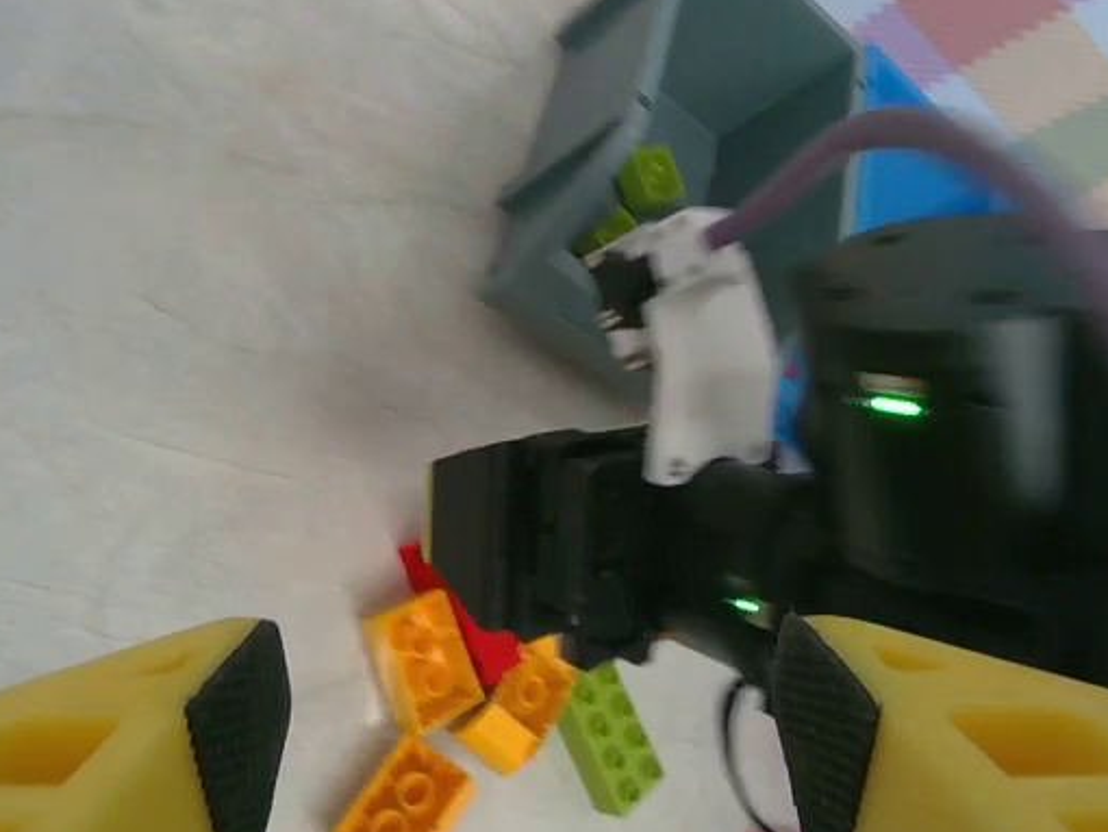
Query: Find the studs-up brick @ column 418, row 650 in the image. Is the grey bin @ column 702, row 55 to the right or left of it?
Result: right
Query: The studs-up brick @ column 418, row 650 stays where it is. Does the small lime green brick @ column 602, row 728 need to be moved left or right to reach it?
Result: left
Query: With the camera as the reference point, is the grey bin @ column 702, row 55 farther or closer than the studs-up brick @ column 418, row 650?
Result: farther
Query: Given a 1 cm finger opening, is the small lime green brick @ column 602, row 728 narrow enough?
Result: no
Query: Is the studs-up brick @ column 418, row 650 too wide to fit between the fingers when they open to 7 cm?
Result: no
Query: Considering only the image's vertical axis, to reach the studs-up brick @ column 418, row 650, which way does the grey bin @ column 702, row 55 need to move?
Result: down
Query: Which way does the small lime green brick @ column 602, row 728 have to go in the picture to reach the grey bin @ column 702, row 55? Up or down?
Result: up
